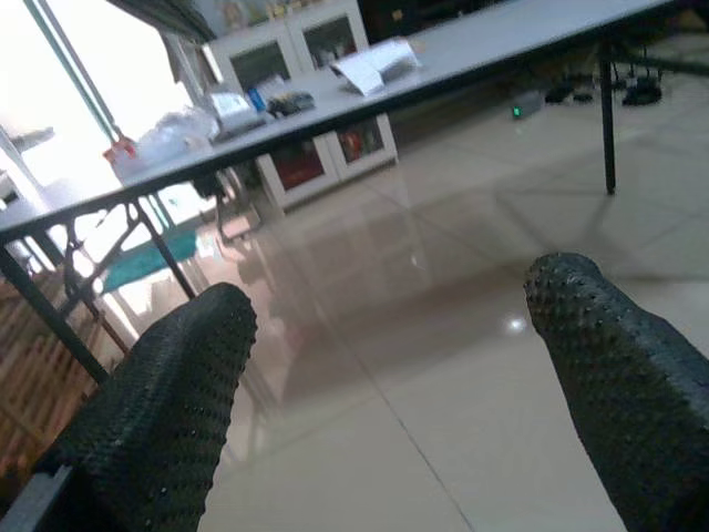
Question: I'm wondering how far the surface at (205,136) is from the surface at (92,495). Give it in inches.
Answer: 33.9

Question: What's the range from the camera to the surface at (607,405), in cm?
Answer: 7.2

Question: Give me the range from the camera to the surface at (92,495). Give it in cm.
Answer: 8.2

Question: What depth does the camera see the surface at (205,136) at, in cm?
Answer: 85.6

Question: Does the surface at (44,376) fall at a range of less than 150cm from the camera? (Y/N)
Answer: Y

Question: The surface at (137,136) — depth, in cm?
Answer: 85.4

